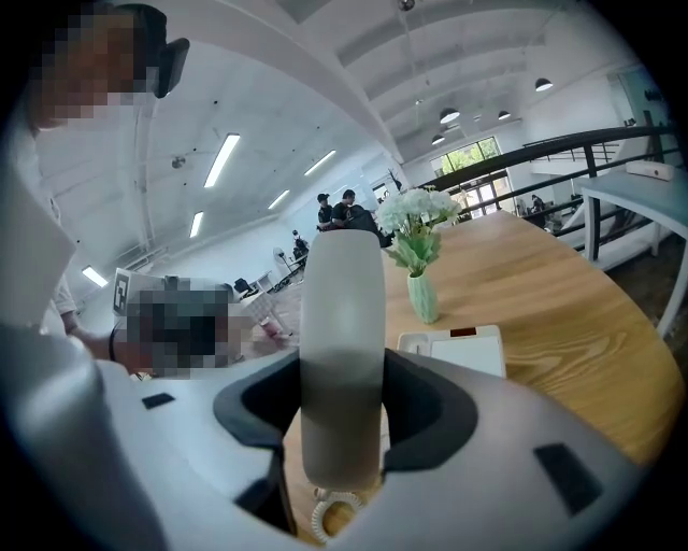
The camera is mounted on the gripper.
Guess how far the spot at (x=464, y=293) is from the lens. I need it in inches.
about 14.0 in

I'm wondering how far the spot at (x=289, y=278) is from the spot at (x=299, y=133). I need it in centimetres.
about 518.5 cm

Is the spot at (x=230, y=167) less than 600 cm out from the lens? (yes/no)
yes

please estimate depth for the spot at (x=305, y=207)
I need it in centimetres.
about 598.9 cm

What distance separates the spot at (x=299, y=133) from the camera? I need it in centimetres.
about 343.2 cm

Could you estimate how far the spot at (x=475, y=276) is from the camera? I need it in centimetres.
about 38.3 cm

